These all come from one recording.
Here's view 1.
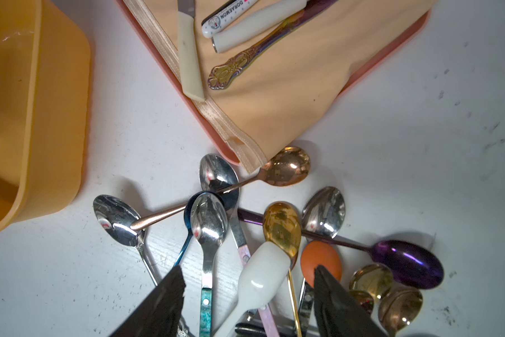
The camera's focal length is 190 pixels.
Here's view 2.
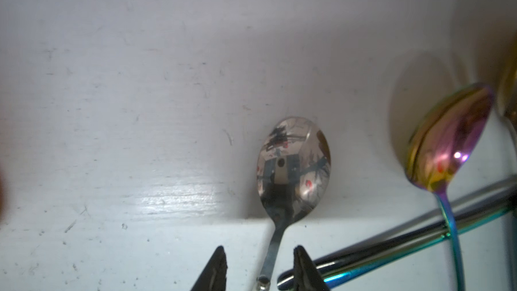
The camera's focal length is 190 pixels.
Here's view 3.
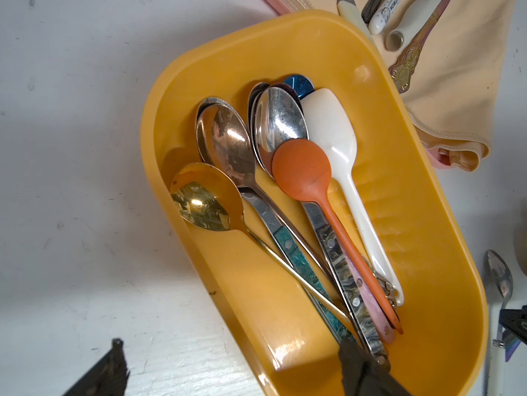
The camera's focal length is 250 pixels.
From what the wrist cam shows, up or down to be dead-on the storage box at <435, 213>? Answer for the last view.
Up
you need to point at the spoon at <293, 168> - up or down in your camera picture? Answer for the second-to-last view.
Up
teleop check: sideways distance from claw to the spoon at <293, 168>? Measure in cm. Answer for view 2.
1.7 centimeters right
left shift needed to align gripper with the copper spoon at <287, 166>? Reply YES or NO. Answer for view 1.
NO
